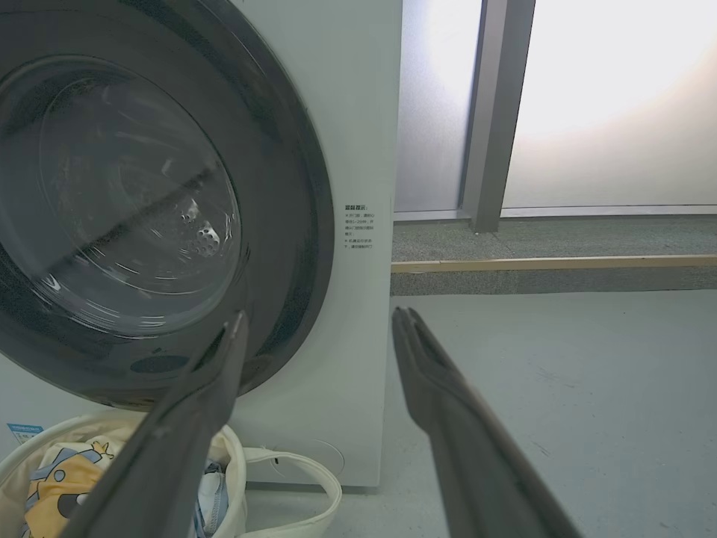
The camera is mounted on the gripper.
By what amount is the frosted wall at <628, 112> deeper than pixel <345, 63>, in inches? Number only.
37.8
How far away does pixel <706, 32> sit from the point where this was shot, in inches? Number only.
45.3
Please tell me the depth of the wooden strip at <589, 262> as seen from the camera. In inches, please. Number only.
46.7
Which of pixel <14, 20> or pixel <535, 281> is the shorter distance from the camera?
pixel <14, 20>
